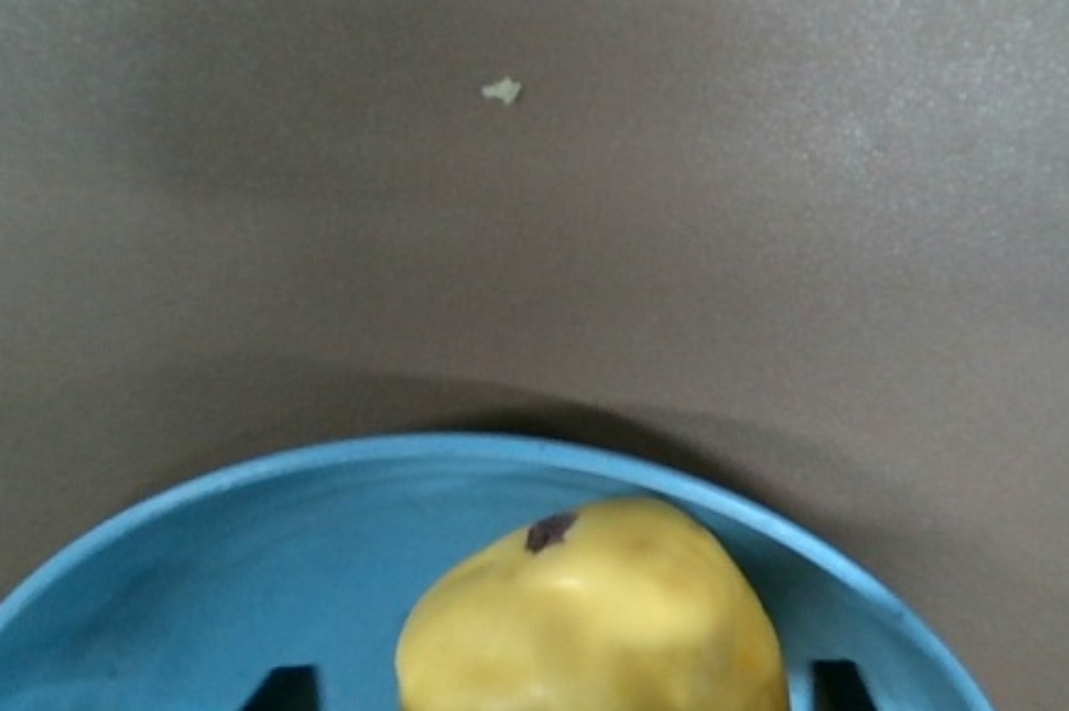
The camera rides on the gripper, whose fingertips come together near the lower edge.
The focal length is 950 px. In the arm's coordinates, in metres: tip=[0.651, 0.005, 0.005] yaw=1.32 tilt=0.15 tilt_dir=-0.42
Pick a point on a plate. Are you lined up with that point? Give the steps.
Plate: at (91, 687)
Going straight down, the gripper lands at: (566, 692)
Gap right in the picture: about -0.081 m
Gap up in the picture: about 0.003 m
Picture right, in the arm's axes = (cos(yaw), sin(yaw)) = (cos(1.32), sin(1.32)) = (0.248, 0.969)
Picture up, in the arm's axes = (-sin(yaw), cos(yaw)) = (-0.969, 0.248)
Move = gap right * picture right + gap up * picture up = -0.081 * (0.248, 0.969) + 0.003 * (-0.969, 0.248) = (-0.023, -0.078) m
Target = tip + move = (0.651, 0.005) + (-0.023, -0.078) = (0.628, -0.073) m
Length of the move = sqrt((-0.023)^2 + (-0.078)^2) = 0.081 m
Lined up (within 0.02 m)? 0.081 >= 0.02, so no
